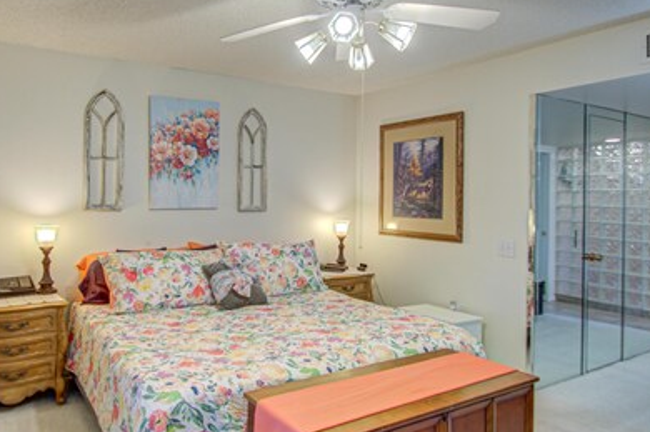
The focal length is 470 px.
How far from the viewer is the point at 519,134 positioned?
3.91 meters

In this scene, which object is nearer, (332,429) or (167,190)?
(332,429)

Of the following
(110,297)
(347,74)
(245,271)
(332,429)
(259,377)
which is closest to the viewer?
(332,429)

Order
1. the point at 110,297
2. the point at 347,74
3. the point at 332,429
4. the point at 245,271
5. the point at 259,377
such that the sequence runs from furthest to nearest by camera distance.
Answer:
the point at 347,74
the point at 245,271
the point at 110,297
the point at 259,377
the point at 332,429

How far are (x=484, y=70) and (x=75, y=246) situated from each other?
3627 millimetres

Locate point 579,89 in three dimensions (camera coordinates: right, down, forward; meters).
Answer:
(1.77, -0.91, 3.68)

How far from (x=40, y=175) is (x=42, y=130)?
0.35 metres

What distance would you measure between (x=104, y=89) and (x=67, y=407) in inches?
94.9

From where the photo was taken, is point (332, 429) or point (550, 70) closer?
point (332, 429)

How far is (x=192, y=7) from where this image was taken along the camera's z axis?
2663mm

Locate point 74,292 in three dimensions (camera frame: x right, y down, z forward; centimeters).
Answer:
(-198, 61, 343)

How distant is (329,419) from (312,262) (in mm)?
2299

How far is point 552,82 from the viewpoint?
3712mm

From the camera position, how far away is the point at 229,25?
2.98 m

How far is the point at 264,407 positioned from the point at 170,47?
2.69 m

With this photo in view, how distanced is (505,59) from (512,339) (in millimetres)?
2197

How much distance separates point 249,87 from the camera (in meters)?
4.43

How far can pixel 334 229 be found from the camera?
16.7ft

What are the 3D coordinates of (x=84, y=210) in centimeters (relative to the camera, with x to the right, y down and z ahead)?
(-195, -4, 351)

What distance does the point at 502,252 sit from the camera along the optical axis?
403 cm

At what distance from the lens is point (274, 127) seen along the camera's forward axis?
4640 millimetres

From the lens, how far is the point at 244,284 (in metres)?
3.31

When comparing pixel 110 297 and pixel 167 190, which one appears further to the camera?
pixel 167 190
